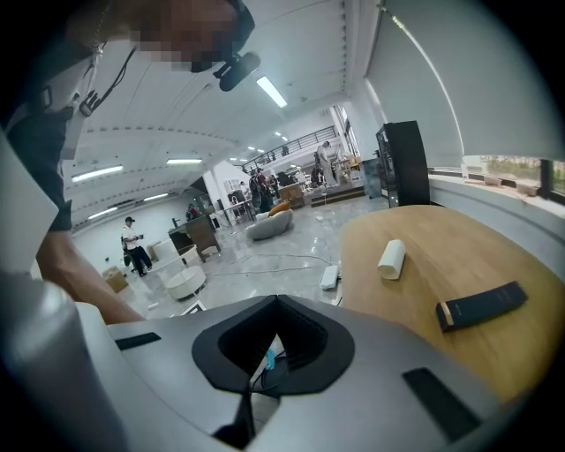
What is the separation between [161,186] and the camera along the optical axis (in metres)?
4.056

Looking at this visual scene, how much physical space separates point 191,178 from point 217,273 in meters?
4.976

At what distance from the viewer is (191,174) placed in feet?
14.870

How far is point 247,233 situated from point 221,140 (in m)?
3.014

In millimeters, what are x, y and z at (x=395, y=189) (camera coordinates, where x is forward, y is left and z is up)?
(1148, -1248, 428)

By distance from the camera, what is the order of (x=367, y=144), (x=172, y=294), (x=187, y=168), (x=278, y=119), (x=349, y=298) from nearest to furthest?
(x=349, y=298) → (x=172, y=294) → (x=367, y=144) → (x=278, y=119) → (x=187, y=168)

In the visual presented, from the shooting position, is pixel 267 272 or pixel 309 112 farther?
pixel 309 112

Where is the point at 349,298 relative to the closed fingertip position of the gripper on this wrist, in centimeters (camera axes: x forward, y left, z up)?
(10.4, -13.3, -7.4)

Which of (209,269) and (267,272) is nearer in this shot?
(267,272)

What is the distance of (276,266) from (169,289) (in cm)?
112.3

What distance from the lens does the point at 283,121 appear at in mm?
3062

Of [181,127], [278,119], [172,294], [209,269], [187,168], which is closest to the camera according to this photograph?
[172,294]

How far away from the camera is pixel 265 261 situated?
1422mm

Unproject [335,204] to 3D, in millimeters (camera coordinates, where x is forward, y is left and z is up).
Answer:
(2946, -1290, 572)

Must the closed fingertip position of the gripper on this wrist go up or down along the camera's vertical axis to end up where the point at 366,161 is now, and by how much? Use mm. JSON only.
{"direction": "up", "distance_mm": 1357}

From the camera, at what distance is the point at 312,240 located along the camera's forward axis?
5.104 ft

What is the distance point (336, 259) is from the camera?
1.034 meters

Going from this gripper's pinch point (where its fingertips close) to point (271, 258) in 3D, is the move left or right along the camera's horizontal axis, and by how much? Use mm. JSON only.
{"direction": "left", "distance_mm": 83}

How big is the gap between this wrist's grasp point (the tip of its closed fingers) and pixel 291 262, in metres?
1.173

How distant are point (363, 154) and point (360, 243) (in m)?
4.493

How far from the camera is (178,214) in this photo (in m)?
5.125

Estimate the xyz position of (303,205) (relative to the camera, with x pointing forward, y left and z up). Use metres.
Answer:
(3.903, -0.705, 0.706)

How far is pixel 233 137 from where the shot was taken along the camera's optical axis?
3406mm

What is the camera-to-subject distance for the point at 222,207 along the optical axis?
16.415ft

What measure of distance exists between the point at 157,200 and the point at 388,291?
676.8cm

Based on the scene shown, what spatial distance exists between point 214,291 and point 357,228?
1.276m

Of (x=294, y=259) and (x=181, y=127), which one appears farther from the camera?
(x=181, y=127)
